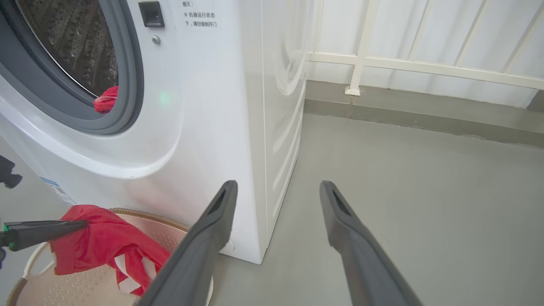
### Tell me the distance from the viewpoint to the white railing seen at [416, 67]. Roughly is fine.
roughly 83 cm

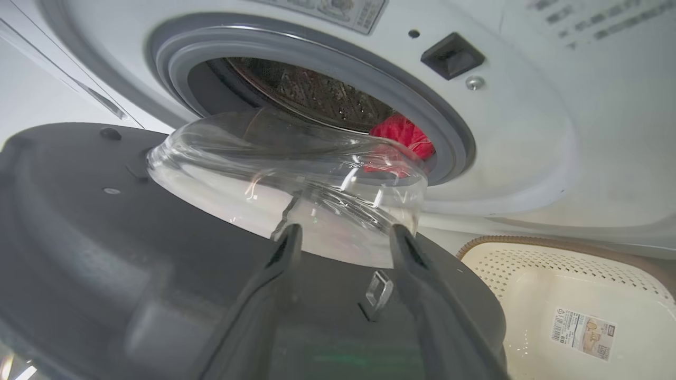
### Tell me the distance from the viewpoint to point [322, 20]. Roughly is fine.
roughly 12 cm

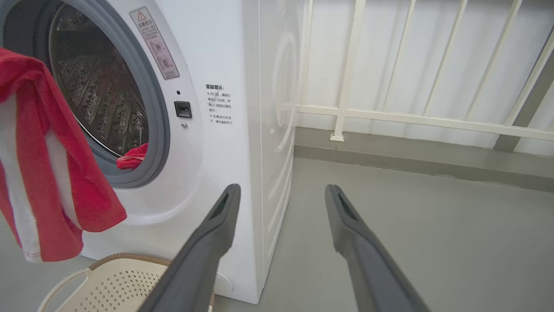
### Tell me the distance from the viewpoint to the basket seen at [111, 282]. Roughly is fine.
roughly 44 cm

